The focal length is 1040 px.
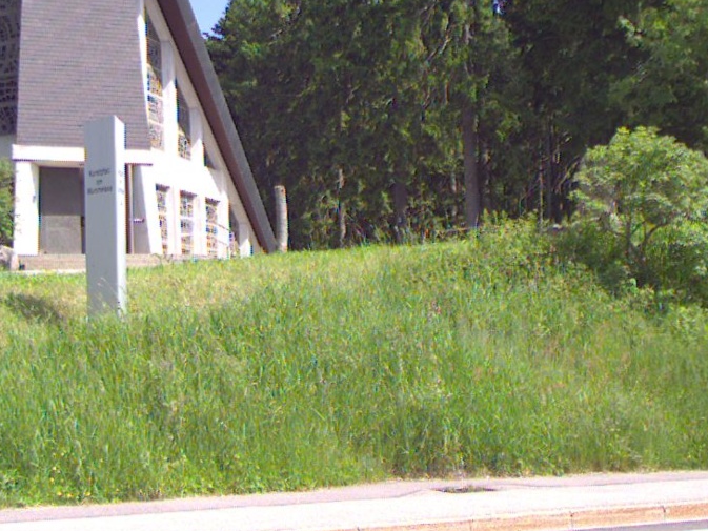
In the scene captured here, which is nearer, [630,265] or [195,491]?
[195,491]

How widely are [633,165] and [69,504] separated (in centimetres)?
1073

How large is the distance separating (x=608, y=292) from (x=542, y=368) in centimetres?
271

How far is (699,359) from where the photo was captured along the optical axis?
14231 millimetres

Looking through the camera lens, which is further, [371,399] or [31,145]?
[31,145]

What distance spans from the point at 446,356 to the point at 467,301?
160 cm

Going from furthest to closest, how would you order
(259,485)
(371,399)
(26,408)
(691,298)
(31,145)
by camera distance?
1. (31,145)
2. (691,298)
3. (371,399)
4. (259,485)
5. (26,408)

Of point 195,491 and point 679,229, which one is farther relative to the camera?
point 679,229

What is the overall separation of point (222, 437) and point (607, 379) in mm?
5514

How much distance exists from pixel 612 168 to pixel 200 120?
21.9 metres

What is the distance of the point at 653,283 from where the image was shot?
51.4ft

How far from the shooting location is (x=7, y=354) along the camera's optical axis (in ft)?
32.6

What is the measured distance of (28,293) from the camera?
13.1m

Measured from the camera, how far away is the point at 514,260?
52.1 ft

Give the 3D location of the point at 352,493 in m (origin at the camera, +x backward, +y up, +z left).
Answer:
(-9.15, -1.94, 0.03)

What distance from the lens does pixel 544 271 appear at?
14.2 m

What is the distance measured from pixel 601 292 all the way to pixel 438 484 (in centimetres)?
614

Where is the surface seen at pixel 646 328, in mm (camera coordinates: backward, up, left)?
(-14676, -841, -3881)

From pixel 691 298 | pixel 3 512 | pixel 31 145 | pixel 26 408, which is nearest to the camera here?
pixel 3 512

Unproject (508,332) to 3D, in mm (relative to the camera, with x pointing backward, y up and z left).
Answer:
(-13672, -847, -1937)

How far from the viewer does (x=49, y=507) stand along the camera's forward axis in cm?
857

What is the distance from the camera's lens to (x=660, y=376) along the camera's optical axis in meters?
13.6

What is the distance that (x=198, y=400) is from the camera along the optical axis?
10.3 m
